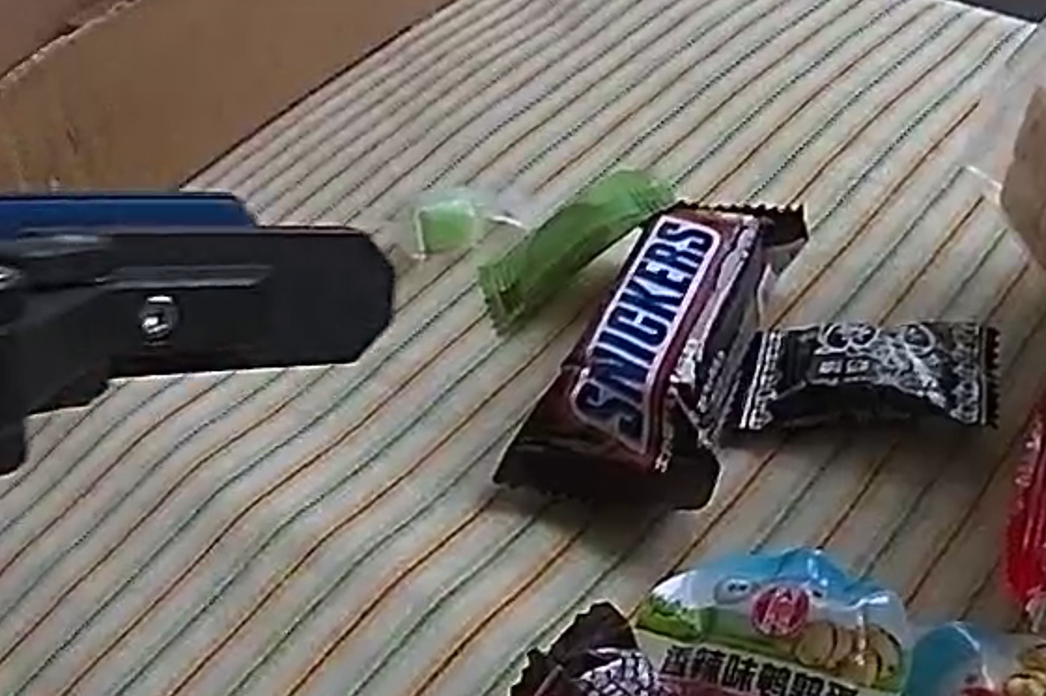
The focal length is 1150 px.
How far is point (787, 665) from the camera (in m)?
0.166
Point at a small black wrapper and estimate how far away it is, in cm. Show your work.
Position in the image: (817, 375)
Edges: (746, 381), (996, 373)
Size in the image = √((996 − 746)² + (381 − 373)²) = 250 px
True size ≈ 4.9 cm
Distance from the camera = focal length × true size / size in the image = 1150 × 4.9 / 250 = 22.5 cm
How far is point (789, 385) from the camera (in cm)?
21.9
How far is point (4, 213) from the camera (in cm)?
15.6
